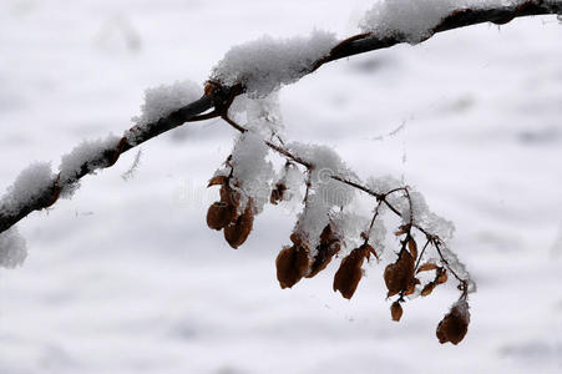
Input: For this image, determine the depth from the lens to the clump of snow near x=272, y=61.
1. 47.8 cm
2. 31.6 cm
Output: 2. 31.6 cm
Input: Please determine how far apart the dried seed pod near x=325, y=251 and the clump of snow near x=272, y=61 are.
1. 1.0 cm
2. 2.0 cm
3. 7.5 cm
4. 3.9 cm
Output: 3. 7.5 cm
